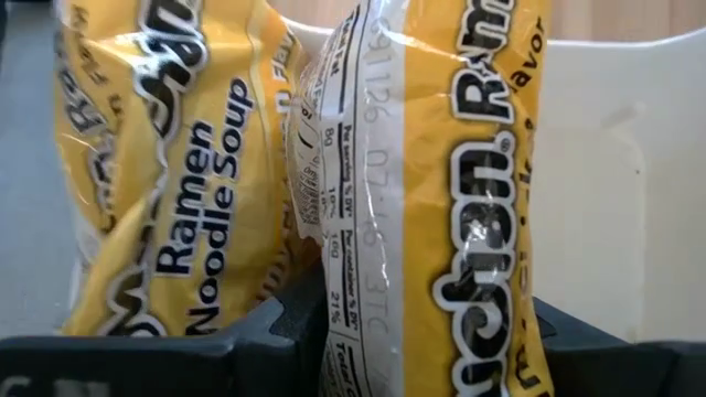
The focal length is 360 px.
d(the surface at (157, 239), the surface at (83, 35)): 0.041 m
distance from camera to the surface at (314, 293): 0.076 m
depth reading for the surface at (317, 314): 0.069 m
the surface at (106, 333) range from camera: 0.069 m
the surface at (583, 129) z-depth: 0.161 m
